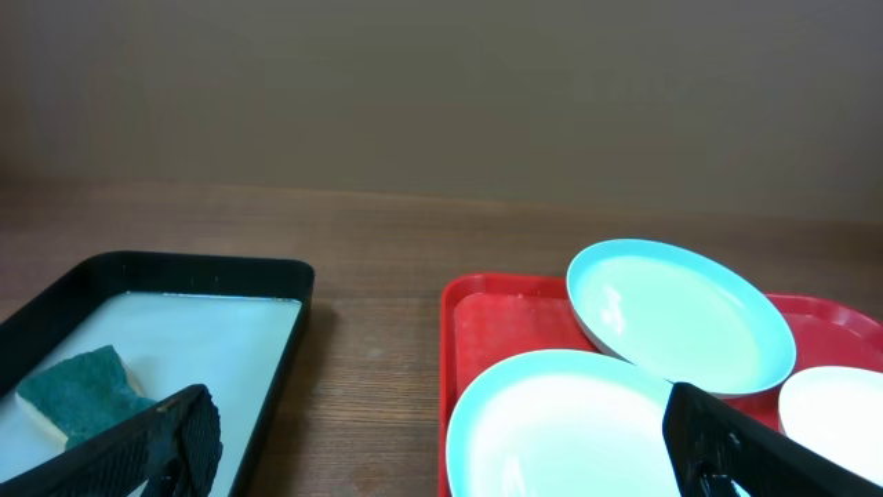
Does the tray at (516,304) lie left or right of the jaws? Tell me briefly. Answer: The tray at (516,304)? right.
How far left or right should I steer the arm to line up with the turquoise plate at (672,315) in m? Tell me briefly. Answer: Probably 0.211 m right.
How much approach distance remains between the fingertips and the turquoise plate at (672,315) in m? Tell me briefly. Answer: About 0.268 m, forward only.
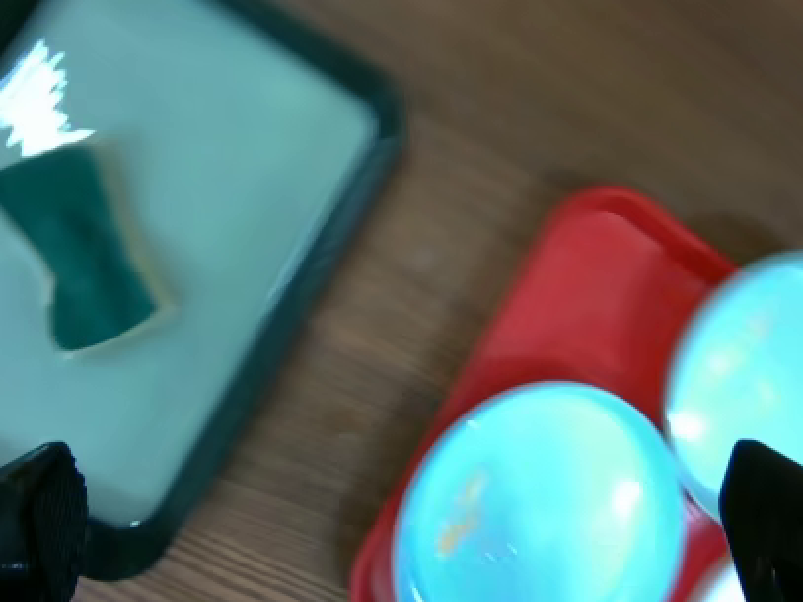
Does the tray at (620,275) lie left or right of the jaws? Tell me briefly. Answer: The tray at (620,275)? right.
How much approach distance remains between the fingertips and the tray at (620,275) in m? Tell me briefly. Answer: About 0.276 m, forward only.
